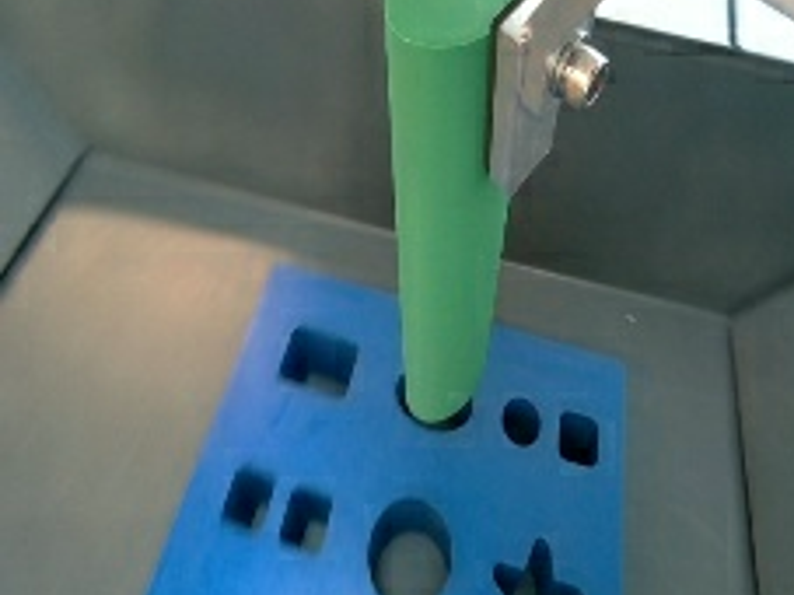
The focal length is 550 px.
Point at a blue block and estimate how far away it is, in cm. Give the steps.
Location: (309, 463)
Edges: (197, 470), (620, 470)
Size in pixels = 620 - 197 = 423 px
True size ≈ 23.2 cm
Depth = focal length · true size / size in pixels = 550 · 23.2 / 423 = 30.2 cm
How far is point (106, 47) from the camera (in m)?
0.406
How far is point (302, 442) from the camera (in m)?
0.304
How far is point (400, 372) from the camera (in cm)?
32.7
